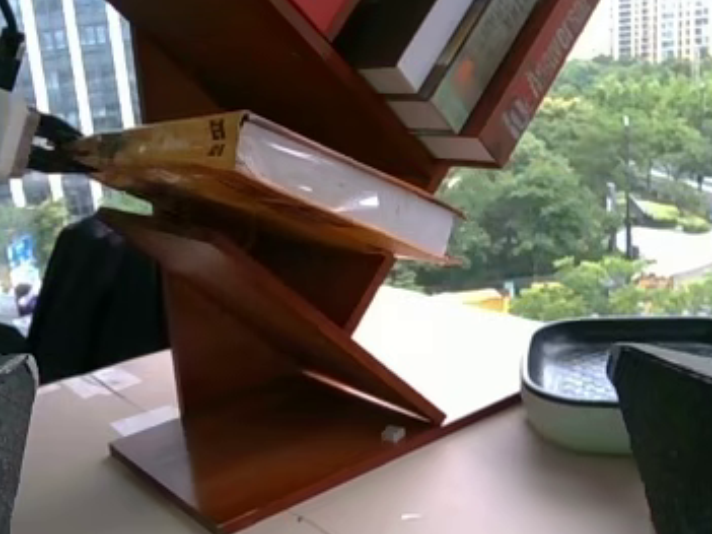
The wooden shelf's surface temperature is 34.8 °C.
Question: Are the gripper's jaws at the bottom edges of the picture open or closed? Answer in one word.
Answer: Open

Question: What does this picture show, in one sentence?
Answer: It shows a thick yellow book being held at a slanted wooden bookshelf on a table, in front of a window overlooking trees and buildings.

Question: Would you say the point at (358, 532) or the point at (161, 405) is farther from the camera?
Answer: point at (161, 405)

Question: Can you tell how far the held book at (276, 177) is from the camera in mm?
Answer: 389

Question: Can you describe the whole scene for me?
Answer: A reddish-brown wooden shelf with slanted boards stands on a pale table, with several books on its upper part and a thick yellow book held out at the middle by something dark reaching in from the left. To the right is a light-coloured tray with a dark rim, and the dark tips of a gripper show at both sides. Behind it all, a window looks out on green trees and tall buildings.

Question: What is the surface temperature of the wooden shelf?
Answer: The wooden shelf's surface temperature is 34.8 °C.

